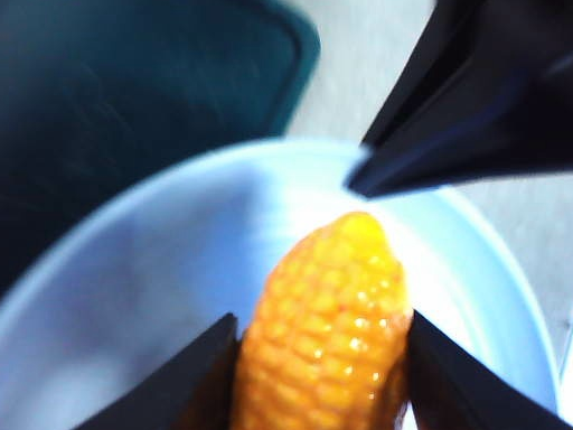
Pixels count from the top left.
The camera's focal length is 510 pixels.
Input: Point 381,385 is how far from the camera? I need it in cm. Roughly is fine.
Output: It's 9cm away.
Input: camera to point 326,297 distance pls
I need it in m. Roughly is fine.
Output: Around 0.09m.
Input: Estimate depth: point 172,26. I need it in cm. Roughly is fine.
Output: Roughly 28cm from the viewpoint.
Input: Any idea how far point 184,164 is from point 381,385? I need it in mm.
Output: Roughly 200mm in a straight line.
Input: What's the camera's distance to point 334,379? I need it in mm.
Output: About 91mm from the camera.
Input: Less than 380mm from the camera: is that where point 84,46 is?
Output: yes
